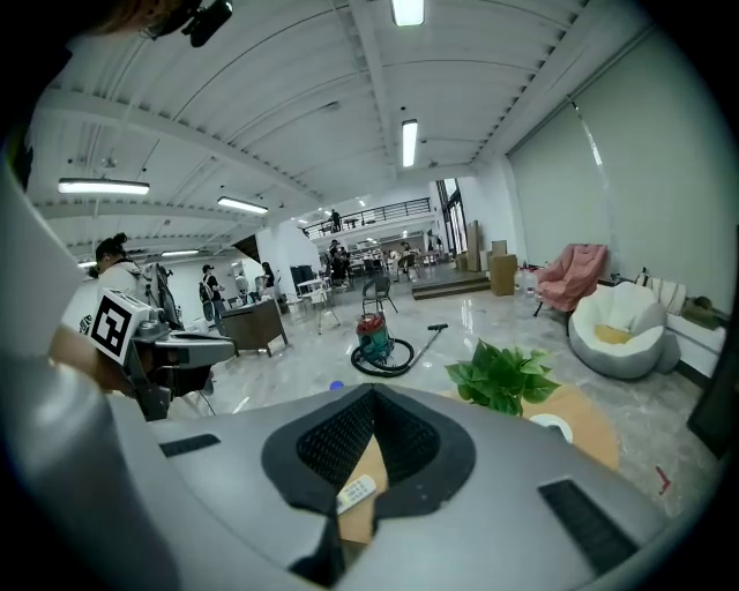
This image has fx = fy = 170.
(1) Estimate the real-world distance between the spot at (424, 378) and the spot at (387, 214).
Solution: 4.82 meters
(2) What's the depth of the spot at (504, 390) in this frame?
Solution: 0.30 meters
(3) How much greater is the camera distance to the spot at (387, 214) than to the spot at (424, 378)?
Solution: 3.63 meters
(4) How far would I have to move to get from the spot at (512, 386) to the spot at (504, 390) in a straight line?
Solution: 0.02 meters
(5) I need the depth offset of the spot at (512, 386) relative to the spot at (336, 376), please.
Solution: -1.28 meters
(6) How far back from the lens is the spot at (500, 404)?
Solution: 0.27 meters
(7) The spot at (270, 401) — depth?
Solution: 1.32 meters
